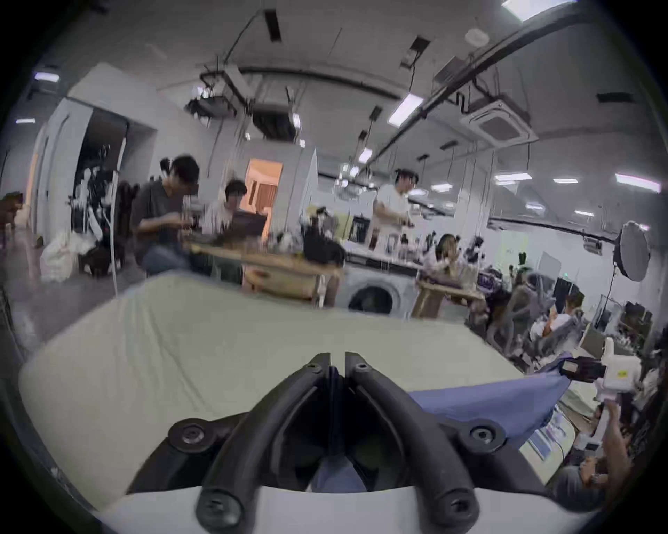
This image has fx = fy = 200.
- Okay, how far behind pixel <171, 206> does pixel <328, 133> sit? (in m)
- 6.1 m
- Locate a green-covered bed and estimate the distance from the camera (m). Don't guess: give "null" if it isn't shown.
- <217, 346>, 0.5 m
